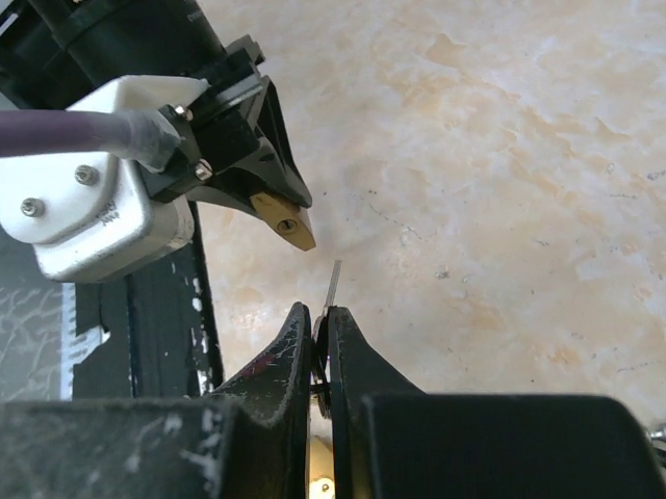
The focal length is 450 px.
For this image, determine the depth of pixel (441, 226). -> About 308 mm.
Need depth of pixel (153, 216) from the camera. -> It's roughly 128 mm from the lens.
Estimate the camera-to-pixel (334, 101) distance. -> Depth: 389 mm.
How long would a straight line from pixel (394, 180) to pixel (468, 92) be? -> Roughly 93 mm.
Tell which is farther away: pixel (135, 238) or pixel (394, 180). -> Looks like pixel (394, 180).
